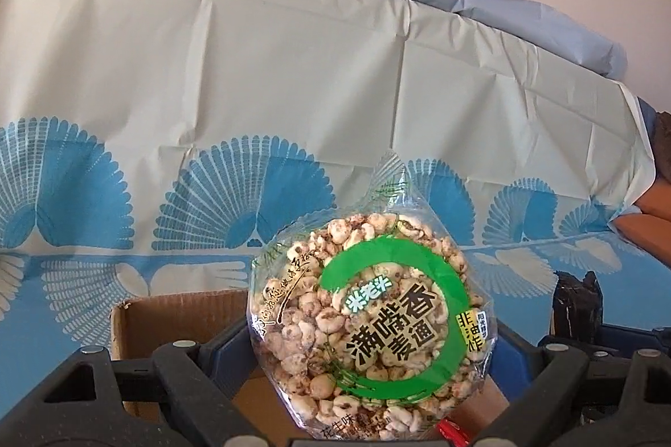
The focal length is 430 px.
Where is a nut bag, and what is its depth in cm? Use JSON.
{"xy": [375, 328], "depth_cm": 12.3}
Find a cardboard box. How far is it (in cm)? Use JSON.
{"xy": [144, 325], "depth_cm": 28.7}
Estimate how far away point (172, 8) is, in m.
0.457
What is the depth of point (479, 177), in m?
0.798
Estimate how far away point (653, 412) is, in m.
0.063
